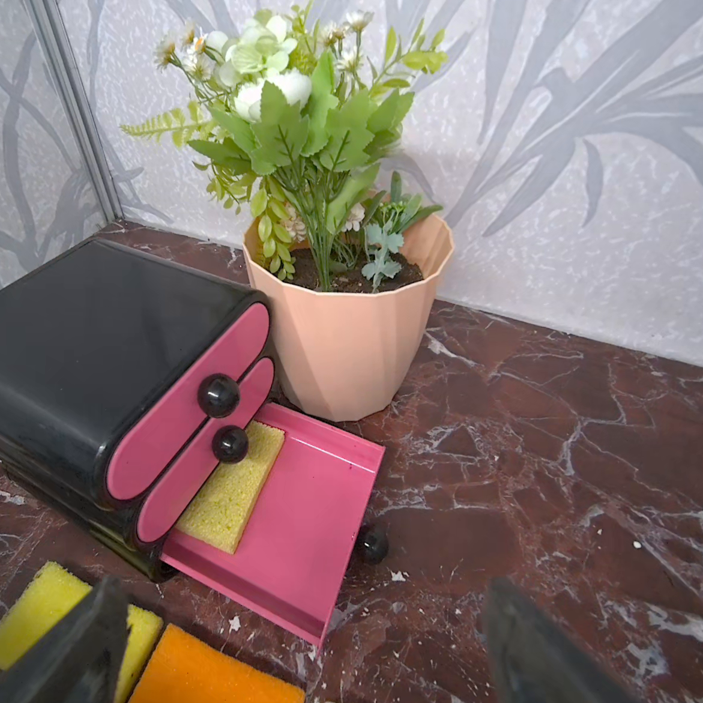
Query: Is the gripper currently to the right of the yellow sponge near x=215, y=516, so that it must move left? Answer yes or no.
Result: Yes.
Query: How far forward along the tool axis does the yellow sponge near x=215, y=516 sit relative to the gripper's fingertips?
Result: Around 204mm to go.
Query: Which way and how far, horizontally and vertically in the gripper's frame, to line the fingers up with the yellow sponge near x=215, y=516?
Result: The gripper should go 78mm to the left and 188mm down.
